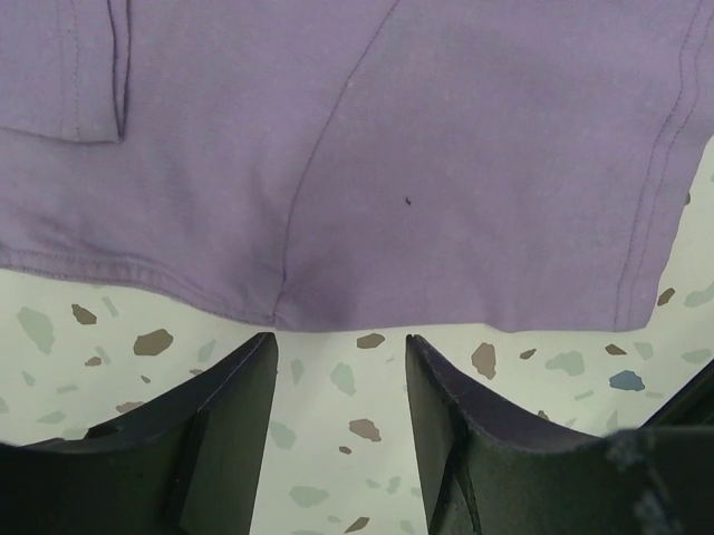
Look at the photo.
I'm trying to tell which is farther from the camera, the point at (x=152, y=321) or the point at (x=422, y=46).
the point at (x=152, y=321)

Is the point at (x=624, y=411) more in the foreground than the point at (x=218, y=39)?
no

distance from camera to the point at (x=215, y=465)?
8.4 cm

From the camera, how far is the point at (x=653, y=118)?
18.3 cm

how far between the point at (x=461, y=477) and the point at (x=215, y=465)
4.7 cm

